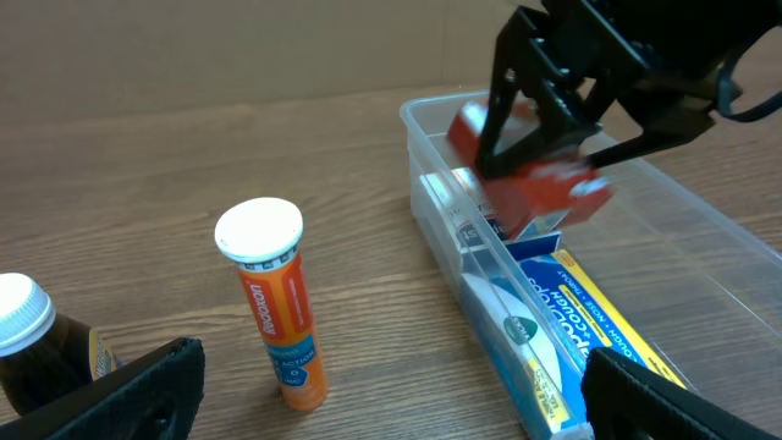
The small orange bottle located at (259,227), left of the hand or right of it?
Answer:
Left.
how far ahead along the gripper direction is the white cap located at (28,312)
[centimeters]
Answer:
Roughly 5.7 centimeters.
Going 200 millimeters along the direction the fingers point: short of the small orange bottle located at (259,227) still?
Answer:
No.
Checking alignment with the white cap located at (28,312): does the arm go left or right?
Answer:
Left.
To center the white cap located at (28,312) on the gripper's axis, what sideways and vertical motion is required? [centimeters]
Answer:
14.8 centimeters to the left, 3.2 centimeters down.
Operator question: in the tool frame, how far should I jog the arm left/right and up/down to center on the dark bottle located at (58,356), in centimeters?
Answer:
14.5 centimeters to the left, 5.5 centimeters down.
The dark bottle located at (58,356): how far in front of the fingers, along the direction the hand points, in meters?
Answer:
Roughly 0.056 meters.
